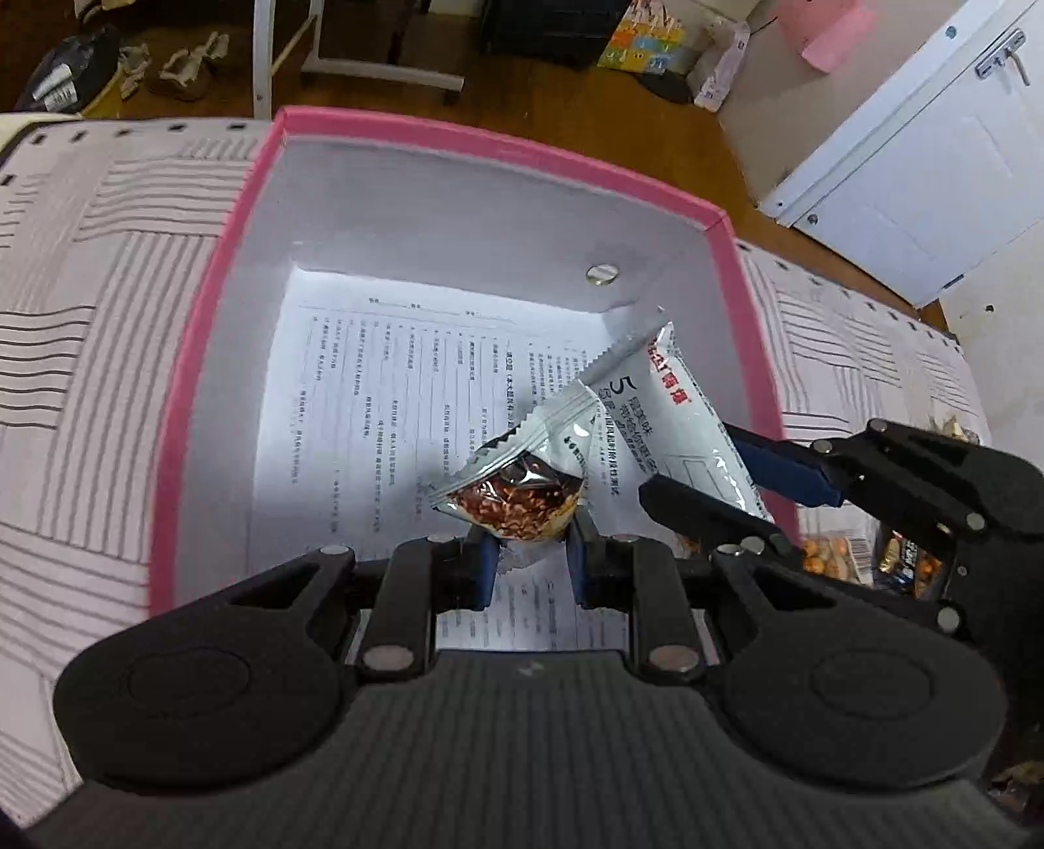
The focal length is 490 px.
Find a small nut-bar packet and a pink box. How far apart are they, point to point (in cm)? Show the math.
Small nut-bar packet: pixel (520, 488), depth ≈ 11.7 cm
Pink box: pixel (824, 36), depth ≈ 80.1 cm
Difference across the image ≈ 122.9 cm
Depth difference = 80.1 - 11.7 = 68.4 cm
Straight-line distance = sqrt(difference across the image^2 + depth difference^2) = sqrt(122.9^2 + 68.4^2) = 140.7 cm
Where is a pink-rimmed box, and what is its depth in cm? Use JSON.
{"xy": [353, 192], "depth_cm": 19.2}
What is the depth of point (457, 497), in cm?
11.5
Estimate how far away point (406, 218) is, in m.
0.21
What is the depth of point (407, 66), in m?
0.97
